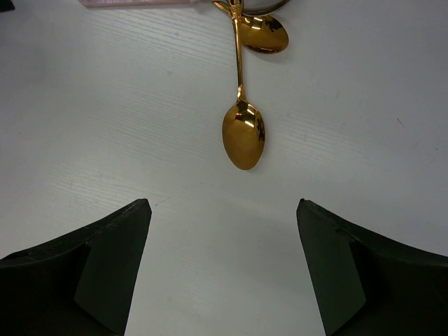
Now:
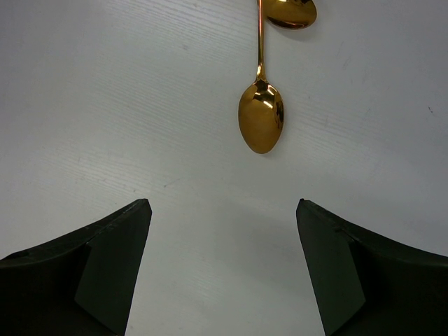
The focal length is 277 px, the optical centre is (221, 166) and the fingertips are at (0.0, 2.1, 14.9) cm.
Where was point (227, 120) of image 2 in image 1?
[212, 139]
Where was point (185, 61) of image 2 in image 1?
[170, 86]
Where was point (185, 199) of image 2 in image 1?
[176, 216]
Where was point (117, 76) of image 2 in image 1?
[105, 103]
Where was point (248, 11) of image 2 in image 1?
[226, 38]
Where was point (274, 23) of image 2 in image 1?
[251, 48]
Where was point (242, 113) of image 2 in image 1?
[226, 133]
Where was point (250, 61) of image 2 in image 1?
[231, 84]
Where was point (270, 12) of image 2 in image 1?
[246, 39]
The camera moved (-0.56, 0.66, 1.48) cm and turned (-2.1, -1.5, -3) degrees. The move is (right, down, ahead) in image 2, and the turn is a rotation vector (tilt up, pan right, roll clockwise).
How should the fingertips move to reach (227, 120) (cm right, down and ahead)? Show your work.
Same point in image 1: (212, 139)
Lens distortion: small
Without the rotation = (212, 139) rotated by (2.1, 1.5, 3) degrees = (221, 128)
Parallax in y = 128 − 120 = 8 px, too small to triangulate
Estimated depth ≈ 27.3 cm
Right of the camera = (x − centre x) × depth ÷ focal length = (227 − 221) × 27.3 ÷ 277 = 0.6 cm
Down from the camera = (y − centre y) × depth ÷ focal length = (120 − 166) × 27.3 ÷ 277 = -4.5 cm
Offset = (right, down, depth) − fingertips = (0.6, -4.5, 27.3) − (0.0, 2.1, 14.9) = (0.6, -6.6, 12.4) cm
Between the fingers? no
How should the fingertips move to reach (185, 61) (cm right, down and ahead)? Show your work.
Same point in image 1: (170, 86)
Lens distortion: small
Without the rotation = (170, 86) rotated by (2.1, 1.5, 3) degrees = (181, 73)
Parallax in y = 73 − 61 = 12 px
Pixels from centre = 73 − 166 = -93 px
Depth = (focal length × move down − pixels from centre × move ahead) ÷ parallax = (277 × 0.66 − (-93) × 1.48) ÷ 12 = (182.82 − (-137.64)) ÷ 12 = 320.46 ÷ 12 = 26.7 cm
Right of the camera = (x − centre x) × depth ÷ focal length = (185 − 221) × 26.7 ÷ 277 = -3.5 cm
Down from the camera = (y − centre y) × depth ÷ focal length = (61 − 166) × 26.7 ÷ 277 = -10.1 cm
Offset = (right, down, depth) − fingertips = (-3.5, -10.1, 26.7) − (0.0, 2.1, 14.9) = (-3.5, -12.2, 11.8) cm
Between the fingers? no
